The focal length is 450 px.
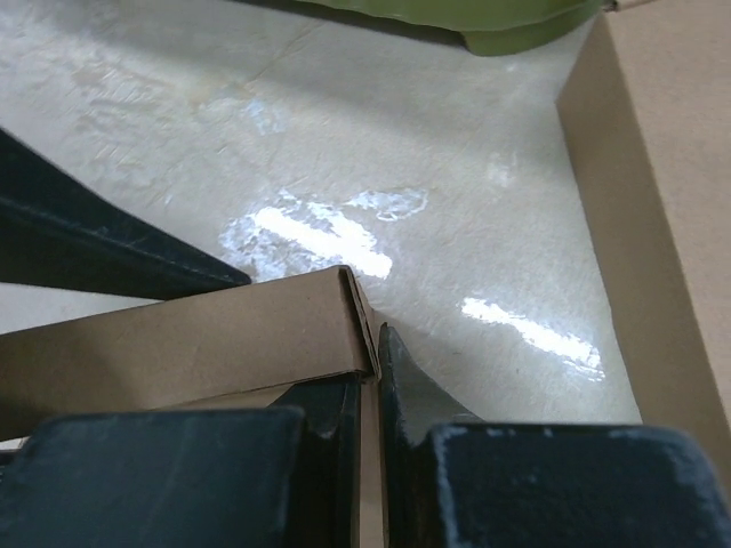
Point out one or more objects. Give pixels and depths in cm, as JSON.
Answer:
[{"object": "paper box", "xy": [183, 337], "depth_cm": 9.6}]

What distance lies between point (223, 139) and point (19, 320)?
13.3 centimetres

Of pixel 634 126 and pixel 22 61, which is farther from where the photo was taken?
pixel 22 61

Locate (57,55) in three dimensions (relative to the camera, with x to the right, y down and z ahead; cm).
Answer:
(-17.0, -12.1, 23.8)

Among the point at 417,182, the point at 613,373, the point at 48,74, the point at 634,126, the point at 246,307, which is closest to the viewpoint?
the point at 246,307

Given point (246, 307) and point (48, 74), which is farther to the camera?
point (48, 74)

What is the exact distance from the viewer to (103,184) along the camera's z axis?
0.714ft

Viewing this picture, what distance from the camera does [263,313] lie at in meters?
0.096

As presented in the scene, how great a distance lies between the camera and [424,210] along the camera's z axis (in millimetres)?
180

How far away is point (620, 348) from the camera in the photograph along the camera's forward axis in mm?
156

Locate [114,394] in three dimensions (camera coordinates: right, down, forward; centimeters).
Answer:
(-5.5, 2.4, 9.4)

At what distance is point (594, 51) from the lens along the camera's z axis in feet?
0.440

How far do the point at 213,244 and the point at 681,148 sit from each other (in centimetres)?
17.4

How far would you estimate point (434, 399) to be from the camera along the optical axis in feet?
0.279

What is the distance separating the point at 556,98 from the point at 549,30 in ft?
0.081

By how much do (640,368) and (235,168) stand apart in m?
0.178

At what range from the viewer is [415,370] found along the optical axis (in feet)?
0.333

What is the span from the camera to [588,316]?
160mm
